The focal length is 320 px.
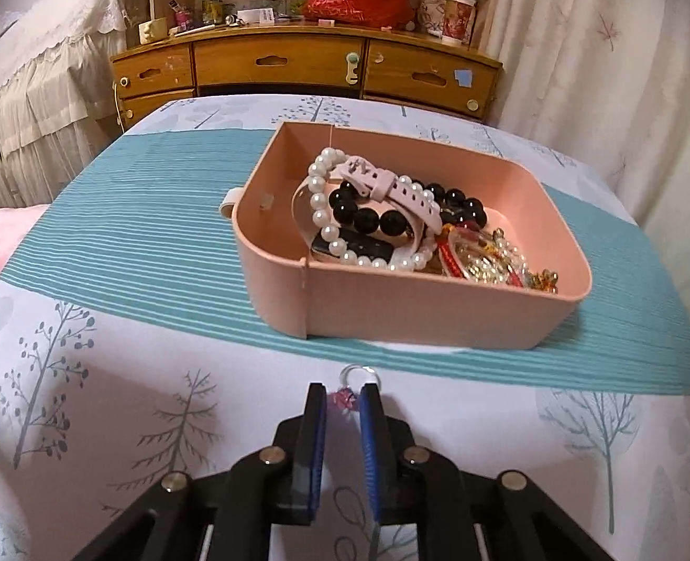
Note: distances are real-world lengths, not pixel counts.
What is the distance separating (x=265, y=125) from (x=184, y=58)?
74.9 cm

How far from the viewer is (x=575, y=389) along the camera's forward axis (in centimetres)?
13.7

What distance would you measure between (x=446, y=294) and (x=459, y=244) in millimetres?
60

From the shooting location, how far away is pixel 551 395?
0.443ft

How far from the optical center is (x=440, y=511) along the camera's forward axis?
0.165 feet

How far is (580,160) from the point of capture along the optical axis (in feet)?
1.35

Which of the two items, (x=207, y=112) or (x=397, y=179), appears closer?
(x=397, y=179)

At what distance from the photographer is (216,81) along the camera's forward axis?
763mm

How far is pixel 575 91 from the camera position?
37.0cm

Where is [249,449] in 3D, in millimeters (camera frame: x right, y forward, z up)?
(-38, 111, -66)

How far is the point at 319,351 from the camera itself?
143 millimetres

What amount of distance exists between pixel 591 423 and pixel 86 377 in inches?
10.65

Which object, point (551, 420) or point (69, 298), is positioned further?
point (69, 298)

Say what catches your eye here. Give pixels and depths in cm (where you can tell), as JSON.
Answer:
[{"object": "black bead bracelet", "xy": [367, 215]}, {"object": "wooden dresser", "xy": [304, 69], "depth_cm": 72.8}, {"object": "pink tray", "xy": [415, 316], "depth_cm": 13.1}, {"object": "pink charm", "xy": [360, 372], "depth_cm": 13.8}, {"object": "pearl bracelet", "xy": [318, 200]}, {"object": "pale pink watch", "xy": [393, 183], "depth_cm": 13.7}]

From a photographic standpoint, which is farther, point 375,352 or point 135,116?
point 135,116

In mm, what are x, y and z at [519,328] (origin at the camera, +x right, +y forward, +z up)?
(83, 135, -21)

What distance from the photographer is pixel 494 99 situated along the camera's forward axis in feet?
2.27

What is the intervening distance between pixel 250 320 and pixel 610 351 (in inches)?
8.83
